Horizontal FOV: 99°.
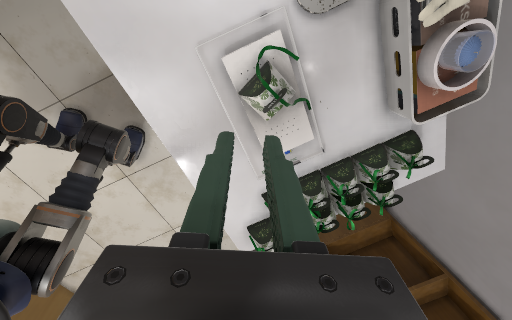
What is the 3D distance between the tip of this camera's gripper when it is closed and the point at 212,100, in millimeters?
242

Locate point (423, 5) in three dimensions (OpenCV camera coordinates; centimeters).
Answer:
(22.5, -20.8, 29.5)

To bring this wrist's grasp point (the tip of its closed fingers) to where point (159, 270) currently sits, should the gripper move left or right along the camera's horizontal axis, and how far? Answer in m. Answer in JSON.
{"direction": "left", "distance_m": 0.018}

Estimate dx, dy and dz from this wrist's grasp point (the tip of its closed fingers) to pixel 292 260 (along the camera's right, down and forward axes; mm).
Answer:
(16, 40, -107)

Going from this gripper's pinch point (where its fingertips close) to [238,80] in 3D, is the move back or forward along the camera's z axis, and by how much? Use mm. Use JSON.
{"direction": "forward", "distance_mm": 179}

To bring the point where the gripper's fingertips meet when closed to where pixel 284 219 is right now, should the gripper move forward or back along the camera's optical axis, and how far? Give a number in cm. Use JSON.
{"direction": "back", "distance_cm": 7.9}

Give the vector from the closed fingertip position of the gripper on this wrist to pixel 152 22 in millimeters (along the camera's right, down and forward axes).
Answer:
(-145, -187, 151)

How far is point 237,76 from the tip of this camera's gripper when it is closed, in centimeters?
21.4

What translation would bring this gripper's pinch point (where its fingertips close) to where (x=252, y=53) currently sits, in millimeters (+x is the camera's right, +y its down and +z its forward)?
(0, -149, 164)

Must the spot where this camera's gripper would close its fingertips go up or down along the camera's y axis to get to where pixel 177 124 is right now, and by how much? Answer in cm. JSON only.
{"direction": "up", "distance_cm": 5.1}

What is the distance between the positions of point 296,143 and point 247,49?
18.2 centimetres

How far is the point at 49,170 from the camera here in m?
1.121

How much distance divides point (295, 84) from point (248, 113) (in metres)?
0.091

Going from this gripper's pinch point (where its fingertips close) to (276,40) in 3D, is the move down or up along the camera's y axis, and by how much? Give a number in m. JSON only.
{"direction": "up", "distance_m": 0.167}

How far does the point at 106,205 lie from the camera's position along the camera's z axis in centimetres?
126.1

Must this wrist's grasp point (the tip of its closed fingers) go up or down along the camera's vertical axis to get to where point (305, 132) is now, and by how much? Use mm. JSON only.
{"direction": "up", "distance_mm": 38}

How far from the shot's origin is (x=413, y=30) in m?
0.324

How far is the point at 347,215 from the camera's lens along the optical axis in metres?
0.468

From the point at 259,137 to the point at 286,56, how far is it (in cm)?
13.9

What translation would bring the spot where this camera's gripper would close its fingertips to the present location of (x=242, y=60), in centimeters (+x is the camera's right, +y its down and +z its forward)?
(-1.5, -13.9, 16.7)
